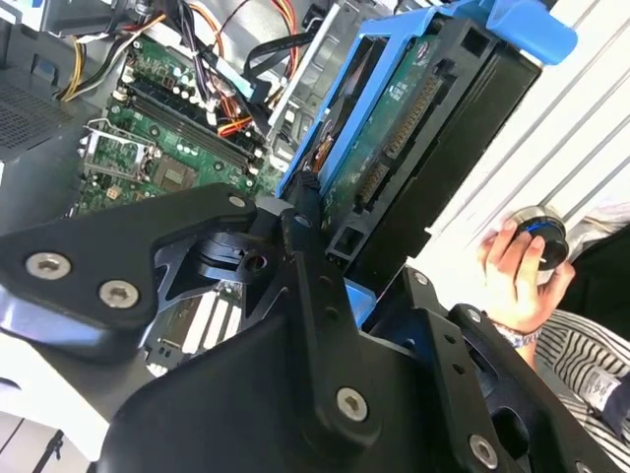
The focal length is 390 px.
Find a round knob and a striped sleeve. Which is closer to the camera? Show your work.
Round knob: pixel (543, 233), depth ≈ 44.5 cm
Striped sleeve: pixel (581, 356), depth ≈ 69.7 cm
Depths: 44.5 < 69.7
Closer to the camera: round knob
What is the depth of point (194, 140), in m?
0.412
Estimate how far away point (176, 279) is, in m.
0.100
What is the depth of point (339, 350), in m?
0.072
